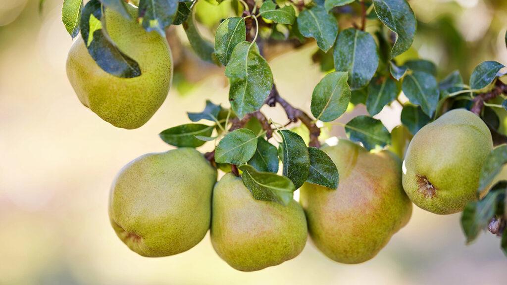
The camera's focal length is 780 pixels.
Along the viewing direction, how far away is the green pear at (356, 204)?
A) 41.3 centimetres
B) 29.2 centimetres
C) 58.3 centimetres
D) 82.4 centimetres
C

Find how much deeper the surface at (449, 100) is than the surface at (104, 80) in this image.
A) 6.0 centimetres
B) 8.8 centimetres
B

Estimate depth: the surface at (245, 149).
A) 32.9 centimetres
B) 55.0 centimetres
B

